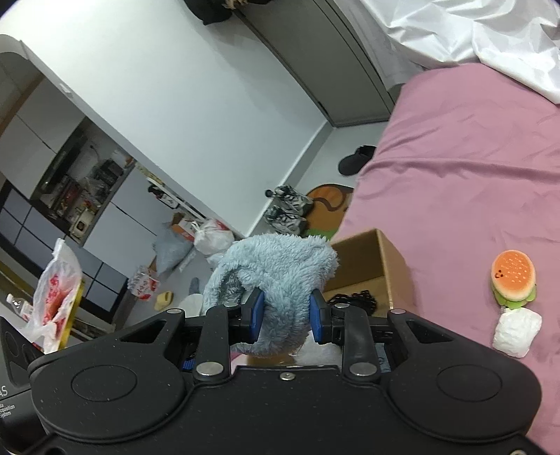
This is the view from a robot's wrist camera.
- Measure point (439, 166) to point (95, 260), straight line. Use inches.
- It comes to 106.9 in.
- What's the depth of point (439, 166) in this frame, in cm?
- Maybe 30.5 cm.
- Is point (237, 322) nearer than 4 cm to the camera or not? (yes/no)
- no
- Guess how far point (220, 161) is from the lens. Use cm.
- The camera is 113.9 cm from point (220, 161).
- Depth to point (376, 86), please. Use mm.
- The camera is 1063 mm from point (376, 86).
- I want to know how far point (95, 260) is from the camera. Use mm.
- 2027 mm or so.
